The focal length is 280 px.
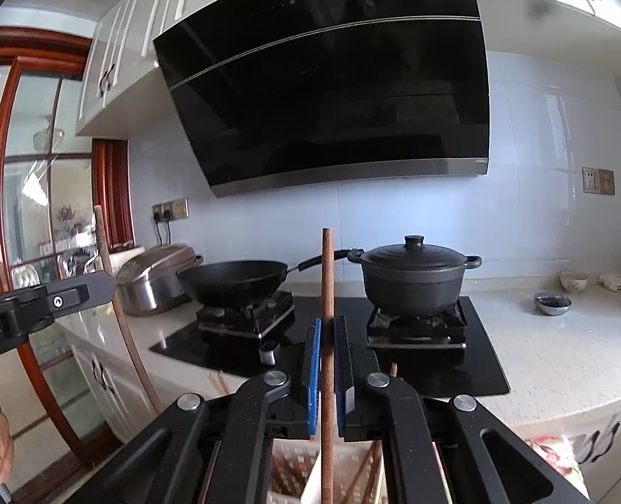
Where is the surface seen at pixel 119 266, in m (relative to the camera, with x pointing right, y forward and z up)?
(-0.845, 1.011, -0.059)

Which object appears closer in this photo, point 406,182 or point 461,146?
point 461,146

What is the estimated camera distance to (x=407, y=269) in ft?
1.590

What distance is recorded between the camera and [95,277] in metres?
0.121

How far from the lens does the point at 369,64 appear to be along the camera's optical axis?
1.801 feet

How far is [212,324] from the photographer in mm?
702

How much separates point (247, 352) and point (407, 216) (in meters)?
0.615

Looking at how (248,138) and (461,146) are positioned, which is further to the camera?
(248,138)

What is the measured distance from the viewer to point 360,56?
539 millimetres

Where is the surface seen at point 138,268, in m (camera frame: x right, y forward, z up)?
(-0.596, 0.824, -0.054)

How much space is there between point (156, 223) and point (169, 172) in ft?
0.873

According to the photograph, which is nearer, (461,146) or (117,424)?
(461,146)

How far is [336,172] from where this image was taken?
30.67 inches

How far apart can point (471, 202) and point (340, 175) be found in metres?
0.419

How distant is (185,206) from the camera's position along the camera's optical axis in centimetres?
113.1

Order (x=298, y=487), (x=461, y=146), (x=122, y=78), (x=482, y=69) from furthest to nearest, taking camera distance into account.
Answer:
(x=122, y=78)
(x=461, y=146)
(x=482, y=69)
(x=298, y=487)

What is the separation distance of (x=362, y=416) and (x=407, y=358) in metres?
0.480

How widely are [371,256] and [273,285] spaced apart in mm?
258

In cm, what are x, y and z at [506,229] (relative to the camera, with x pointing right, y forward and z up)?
(61.8, 71.8, 7.4)

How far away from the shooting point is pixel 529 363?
36.5 cm

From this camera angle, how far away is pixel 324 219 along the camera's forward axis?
92.9 cm

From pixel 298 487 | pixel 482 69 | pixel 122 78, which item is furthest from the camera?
pixel 122 78

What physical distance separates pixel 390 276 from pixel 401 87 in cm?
46.3
